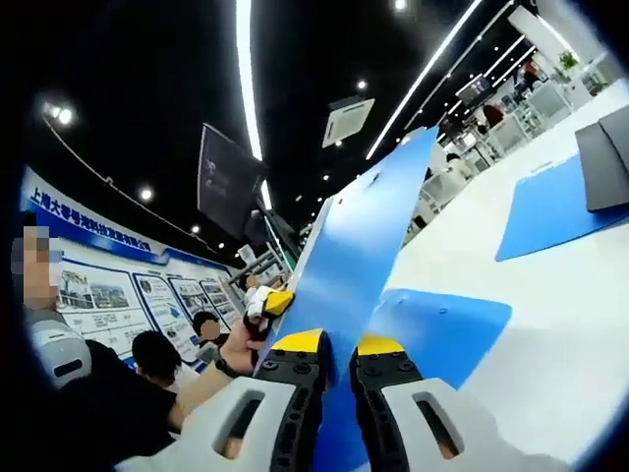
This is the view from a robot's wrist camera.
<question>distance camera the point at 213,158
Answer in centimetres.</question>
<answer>approx. 71.4 cm</answer>
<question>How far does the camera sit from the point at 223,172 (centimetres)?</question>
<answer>approx. 75.4 cm</answer>
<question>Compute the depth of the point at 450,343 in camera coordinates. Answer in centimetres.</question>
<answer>approx. 14.6 cm</answer>
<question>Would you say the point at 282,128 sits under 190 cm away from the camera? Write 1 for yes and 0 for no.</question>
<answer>0</answer>
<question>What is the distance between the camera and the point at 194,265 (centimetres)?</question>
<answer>approx. 304.6 cm</answer>
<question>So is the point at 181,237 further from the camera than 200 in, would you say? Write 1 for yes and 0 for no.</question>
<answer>0</answer>
